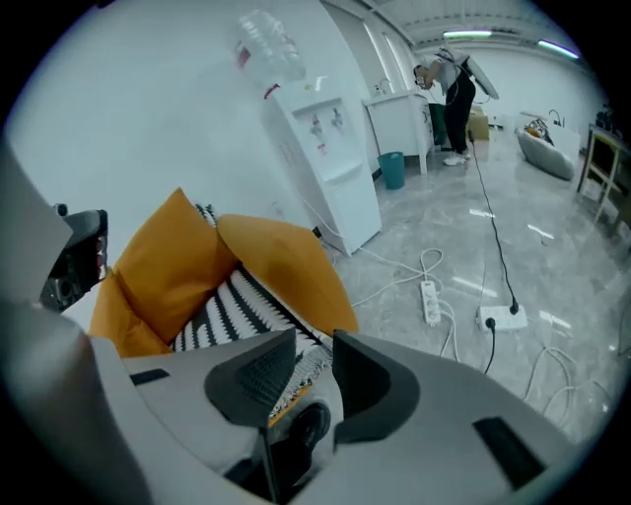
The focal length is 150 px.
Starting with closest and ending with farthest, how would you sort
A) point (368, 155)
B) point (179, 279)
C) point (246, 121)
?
point (179, 279)
point (246, 121)
point (368, 155)

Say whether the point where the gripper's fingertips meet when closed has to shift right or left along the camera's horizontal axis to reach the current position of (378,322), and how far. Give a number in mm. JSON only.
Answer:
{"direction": "right", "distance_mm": 255}

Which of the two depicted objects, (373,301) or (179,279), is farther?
(373,301)

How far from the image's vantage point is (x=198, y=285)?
1.450 feet

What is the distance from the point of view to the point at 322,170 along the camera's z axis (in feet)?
1.876

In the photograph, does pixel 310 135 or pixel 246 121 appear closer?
pixel 310 135

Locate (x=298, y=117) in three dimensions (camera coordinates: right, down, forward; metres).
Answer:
(-0.069, -0.484, 0.430)

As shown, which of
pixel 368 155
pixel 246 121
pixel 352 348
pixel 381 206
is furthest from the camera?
pixel 368 155

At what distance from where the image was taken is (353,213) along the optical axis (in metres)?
0.743

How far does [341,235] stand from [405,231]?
0.431m

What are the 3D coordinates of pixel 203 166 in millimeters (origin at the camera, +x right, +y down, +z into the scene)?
(-529, -394, 535)

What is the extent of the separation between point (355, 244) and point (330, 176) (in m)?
0.409

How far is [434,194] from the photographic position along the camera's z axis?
98.7 cm

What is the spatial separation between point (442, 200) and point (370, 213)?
0.681m

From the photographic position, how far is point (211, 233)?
0.479 metres

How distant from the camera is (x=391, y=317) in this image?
536mm

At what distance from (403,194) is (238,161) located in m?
1.262

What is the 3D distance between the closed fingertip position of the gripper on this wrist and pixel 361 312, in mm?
579

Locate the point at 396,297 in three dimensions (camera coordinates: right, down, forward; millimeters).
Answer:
(348, 204, 587)

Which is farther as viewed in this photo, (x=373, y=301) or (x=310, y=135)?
(x=373, y=301)

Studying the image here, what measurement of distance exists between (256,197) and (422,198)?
120.7 cm

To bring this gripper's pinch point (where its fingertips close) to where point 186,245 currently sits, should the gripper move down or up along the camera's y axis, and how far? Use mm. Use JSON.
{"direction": "up", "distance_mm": 73}

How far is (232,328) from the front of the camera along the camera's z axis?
1.071 ft

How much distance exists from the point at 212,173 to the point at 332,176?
56.9 centimetres

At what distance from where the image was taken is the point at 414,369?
4.8 cm

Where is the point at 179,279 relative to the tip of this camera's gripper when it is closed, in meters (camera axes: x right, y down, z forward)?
(-0.464, 0.046, 0.290)

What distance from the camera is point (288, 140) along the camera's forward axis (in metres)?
0.525
